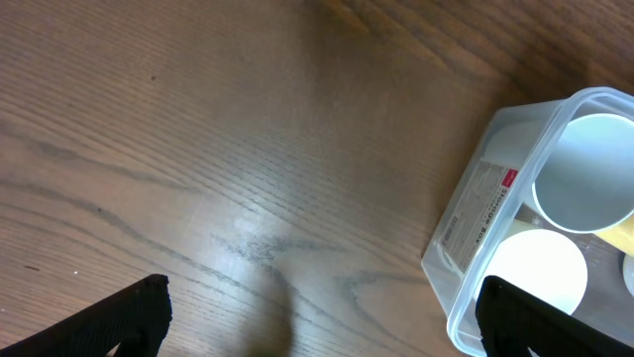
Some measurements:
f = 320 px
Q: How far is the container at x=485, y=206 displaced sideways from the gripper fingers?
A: right: 11.6 centimeters
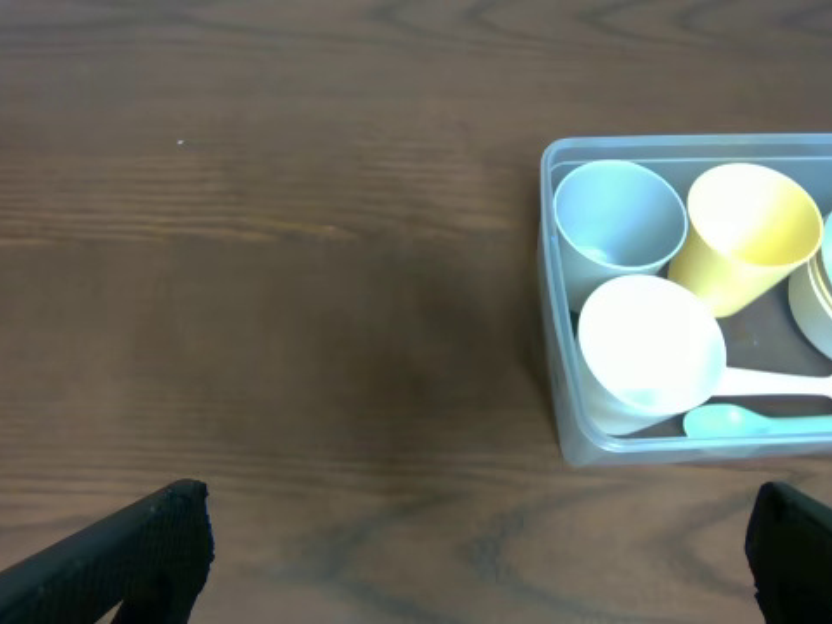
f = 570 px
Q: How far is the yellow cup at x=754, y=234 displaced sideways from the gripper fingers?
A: right: 17.7 centimeters
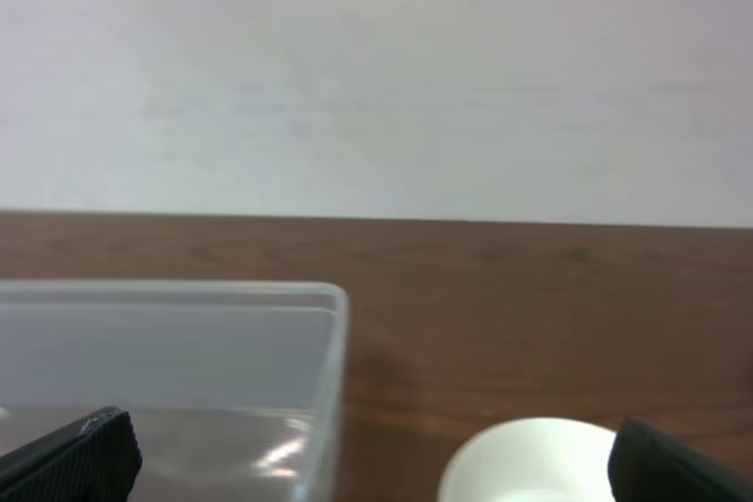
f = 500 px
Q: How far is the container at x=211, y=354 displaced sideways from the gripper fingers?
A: left: 10.0 centimeters
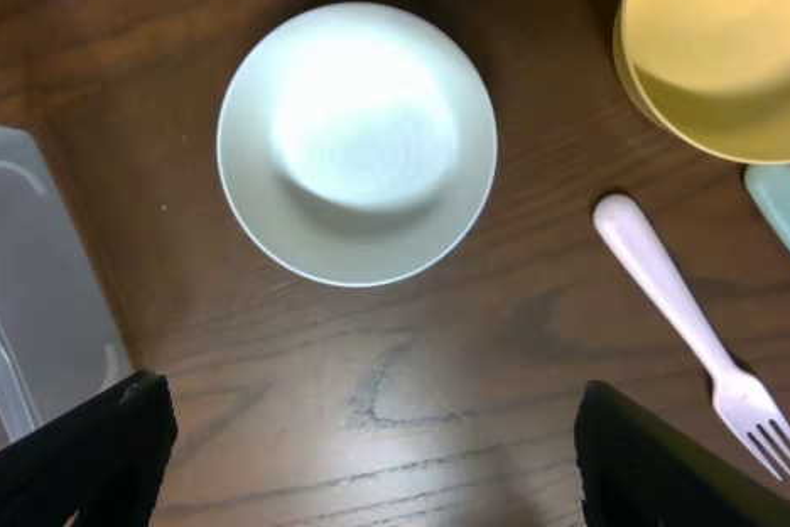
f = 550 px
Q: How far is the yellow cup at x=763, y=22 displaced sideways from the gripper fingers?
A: right: 18.4 centimeters
